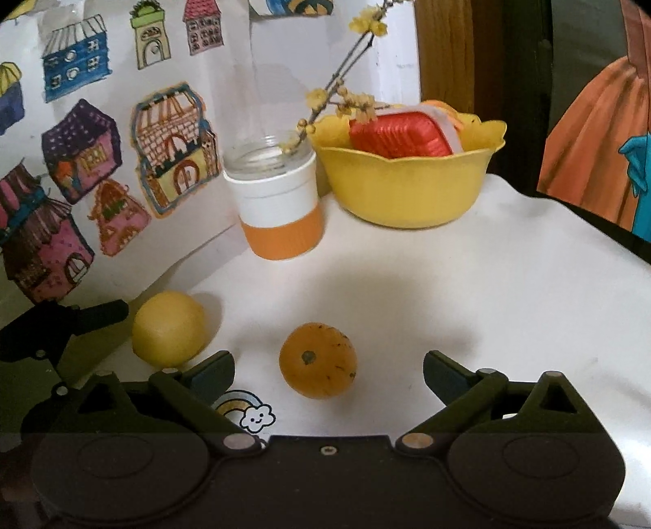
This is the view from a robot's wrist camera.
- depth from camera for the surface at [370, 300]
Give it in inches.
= 9.6
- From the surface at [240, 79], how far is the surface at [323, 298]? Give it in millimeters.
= 220
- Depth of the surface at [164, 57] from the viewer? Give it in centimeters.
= 16.9
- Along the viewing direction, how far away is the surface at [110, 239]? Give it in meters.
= 0.192
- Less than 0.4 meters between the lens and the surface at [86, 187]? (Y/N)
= Y.
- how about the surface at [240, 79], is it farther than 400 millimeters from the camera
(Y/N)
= N.
